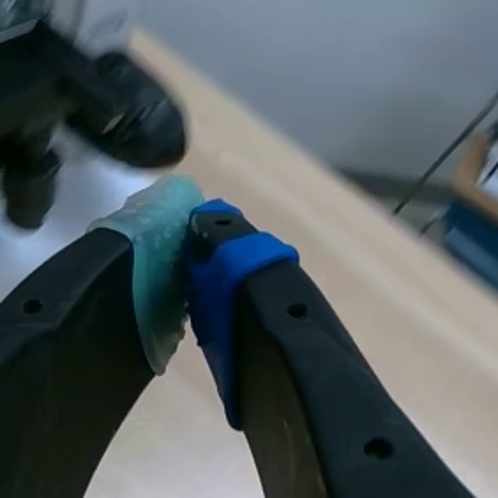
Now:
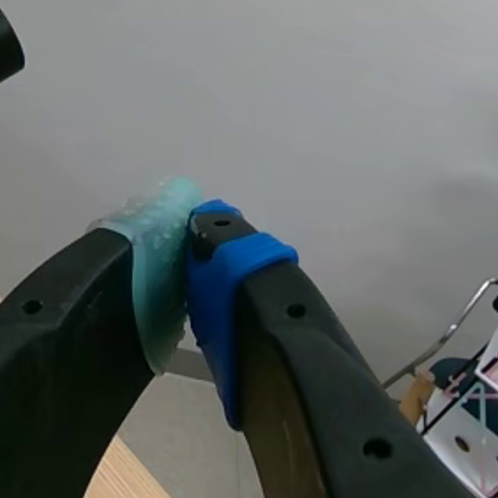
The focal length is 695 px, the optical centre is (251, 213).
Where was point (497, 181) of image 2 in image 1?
out of view
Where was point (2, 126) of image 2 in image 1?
out of view
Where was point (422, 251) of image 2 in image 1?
[468, 21]
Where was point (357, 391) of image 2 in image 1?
on the gripper
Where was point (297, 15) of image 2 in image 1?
out of view
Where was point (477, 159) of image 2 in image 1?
out of view
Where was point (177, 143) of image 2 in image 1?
out of view
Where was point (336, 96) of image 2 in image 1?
out of view
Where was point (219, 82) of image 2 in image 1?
out of view
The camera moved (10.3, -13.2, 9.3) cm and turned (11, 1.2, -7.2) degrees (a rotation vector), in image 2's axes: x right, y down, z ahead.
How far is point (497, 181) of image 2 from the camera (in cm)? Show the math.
In image 1: out of view, so can't triangulate
Depth ≈ 123.4 cm
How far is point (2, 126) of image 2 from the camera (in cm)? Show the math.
In image 1: out of view, so can't triangulate
Depth ≈ 111.8 cm
